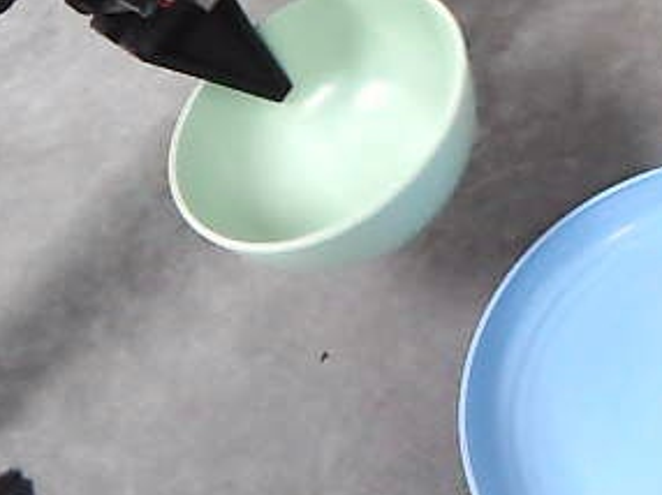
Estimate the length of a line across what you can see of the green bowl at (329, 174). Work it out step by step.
Physical span ≈ 13.0 cm
Opposite edges: (221, 246), (451, 17)
Span in pixels = √((451 − 221)² + (246 − 17)²) = 325 px
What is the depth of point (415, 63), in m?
0.45
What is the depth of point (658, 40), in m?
0.50
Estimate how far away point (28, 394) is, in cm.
55.5
